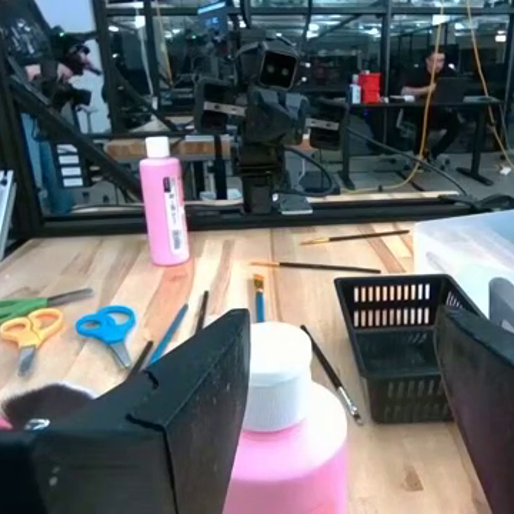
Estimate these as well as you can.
How far are the fingers' ends from the black basket at pixel 389,304? No need to be exact. Answer in a sentence.
The black basket at pixel 389,304 is located 34 cm from the end effector's fingertips.
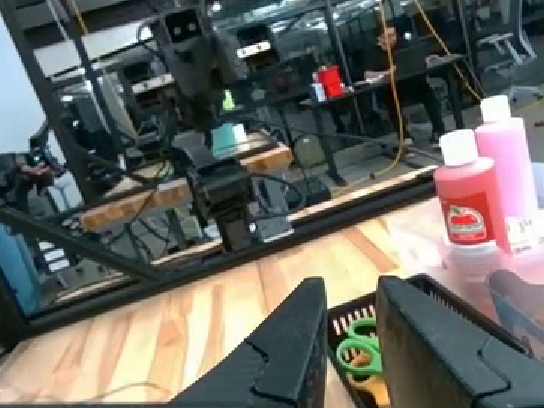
How far are the fingers' ends from the black basket at pixel 357,308? No need to be exact. Answer in a sentence.
The black basket at pixel 357,308 is located 32 cm from the end effector's fingertips.
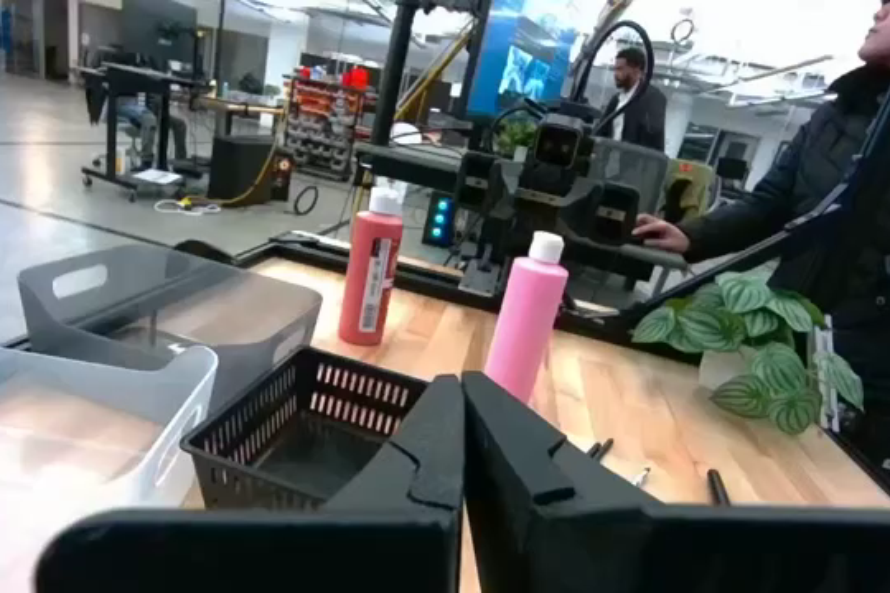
How far are the fingers' ends from the white cap at pixel 546,246? No need to be exact. Answer in a sentence.
The white cap at pixel 546,246 is located 39 cm from the end effector's fingertips.
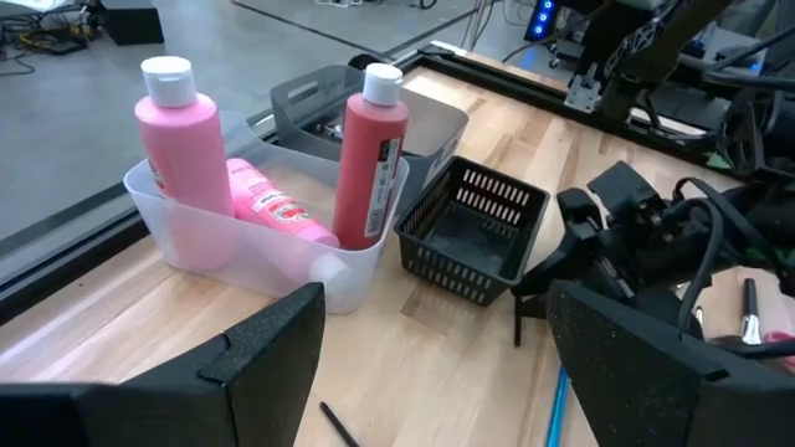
How far are the fingers' ends from the black basket at pixel 467,225? No need to be exact. Answer in a sentence.
The black basket at pixel 467,225 is located 34 cm from the end effector's fingertips.
